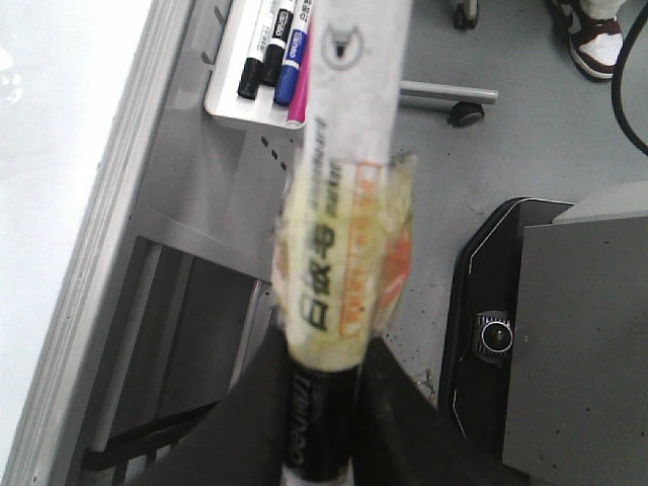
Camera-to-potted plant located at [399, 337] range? Potted plant not found
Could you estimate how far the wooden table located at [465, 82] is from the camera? Not in the image
